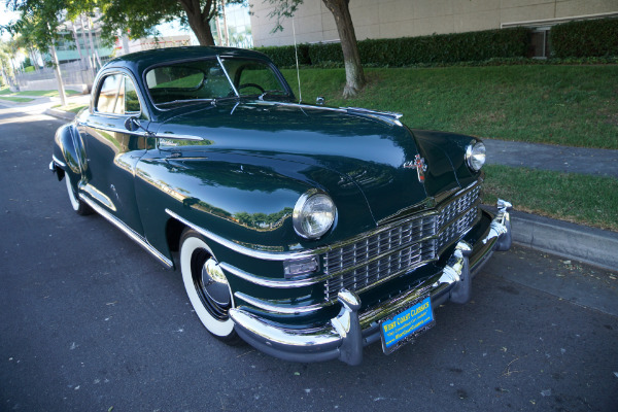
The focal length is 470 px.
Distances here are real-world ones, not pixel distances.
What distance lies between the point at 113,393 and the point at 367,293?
1508 mm

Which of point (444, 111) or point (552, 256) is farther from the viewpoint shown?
point (444, 111)

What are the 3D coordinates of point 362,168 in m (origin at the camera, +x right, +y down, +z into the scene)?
(0.29, -0.21, 2.63)

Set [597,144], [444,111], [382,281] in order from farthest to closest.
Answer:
[444,111] > [597,144] > [382,281]

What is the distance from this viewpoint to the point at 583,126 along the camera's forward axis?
6.80 meters

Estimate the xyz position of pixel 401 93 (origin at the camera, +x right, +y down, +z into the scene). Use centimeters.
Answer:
(195, -238, 1001)

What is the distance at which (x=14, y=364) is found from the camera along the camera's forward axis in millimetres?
2941

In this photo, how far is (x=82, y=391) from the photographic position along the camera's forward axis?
265cm

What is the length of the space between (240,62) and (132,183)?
1473 millimetres

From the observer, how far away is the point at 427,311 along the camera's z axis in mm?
2566

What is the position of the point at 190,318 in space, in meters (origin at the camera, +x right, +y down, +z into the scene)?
(-0.84, 0.80, 3.35)

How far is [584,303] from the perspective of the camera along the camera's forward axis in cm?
317

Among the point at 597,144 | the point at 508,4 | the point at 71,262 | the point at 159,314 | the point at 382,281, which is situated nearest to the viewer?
the point at 382,281

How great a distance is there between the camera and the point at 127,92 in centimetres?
396

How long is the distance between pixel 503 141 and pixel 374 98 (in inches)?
147

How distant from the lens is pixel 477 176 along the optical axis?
11.1 ft

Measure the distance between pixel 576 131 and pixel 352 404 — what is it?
5.94 meters

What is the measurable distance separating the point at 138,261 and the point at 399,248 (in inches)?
106

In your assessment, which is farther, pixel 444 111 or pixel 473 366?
pixel 444 111

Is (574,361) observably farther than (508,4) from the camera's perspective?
No

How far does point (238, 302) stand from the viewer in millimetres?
2549

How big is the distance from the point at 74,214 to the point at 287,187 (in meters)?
4.39

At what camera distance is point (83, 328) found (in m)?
3.30
